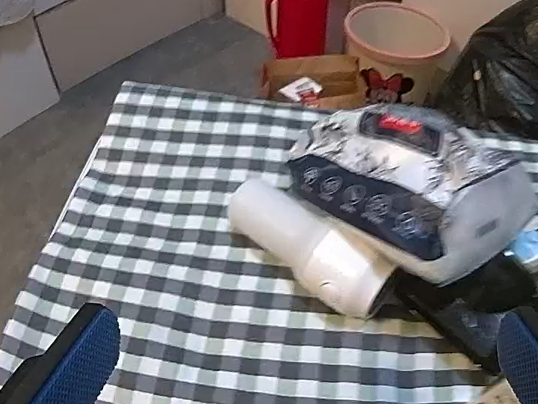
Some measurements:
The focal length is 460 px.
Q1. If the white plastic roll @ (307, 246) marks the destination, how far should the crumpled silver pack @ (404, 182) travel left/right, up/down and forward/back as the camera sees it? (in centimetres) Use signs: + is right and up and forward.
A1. (-4.5, -3.2, +2.0)

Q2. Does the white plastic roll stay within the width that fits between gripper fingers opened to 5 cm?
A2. Yes.

